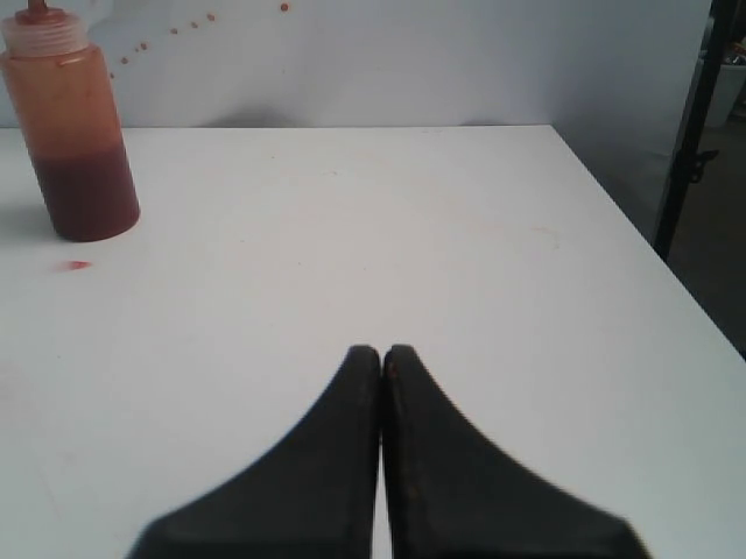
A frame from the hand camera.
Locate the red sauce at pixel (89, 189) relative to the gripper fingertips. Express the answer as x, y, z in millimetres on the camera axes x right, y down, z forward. (-210, -82, 306)
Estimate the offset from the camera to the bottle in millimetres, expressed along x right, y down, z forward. (-207, -118, 379)
